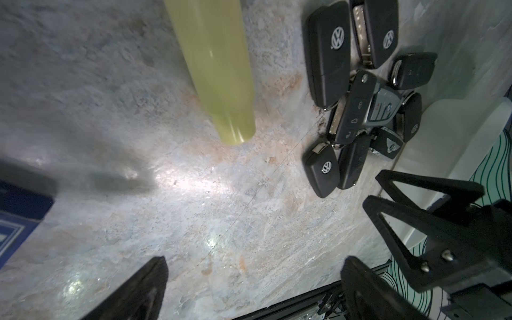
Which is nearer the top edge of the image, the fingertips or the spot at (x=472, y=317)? The fingertips
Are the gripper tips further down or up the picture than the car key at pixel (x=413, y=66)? Down
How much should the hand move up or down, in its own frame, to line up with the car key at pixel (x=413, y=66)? Up 88 millimetres
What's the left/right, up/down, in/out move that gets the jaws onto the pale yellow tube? Left 18 millimetres, up 103 millimetres and forward 26 millimetres
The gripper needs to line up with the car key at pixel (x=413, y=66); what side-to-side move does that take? Right 167 millimetres
